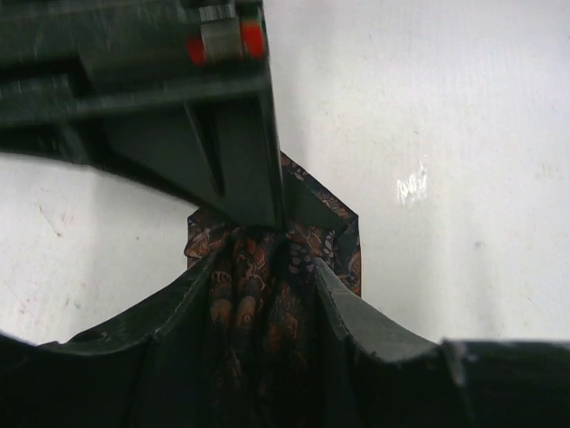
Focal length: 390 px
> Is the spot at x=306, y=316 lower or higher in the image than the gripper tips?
lower
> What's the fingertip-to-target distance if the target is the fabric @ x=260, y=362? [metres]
0.035 m
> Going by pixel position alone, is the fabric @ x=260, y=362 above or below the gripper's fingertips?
below
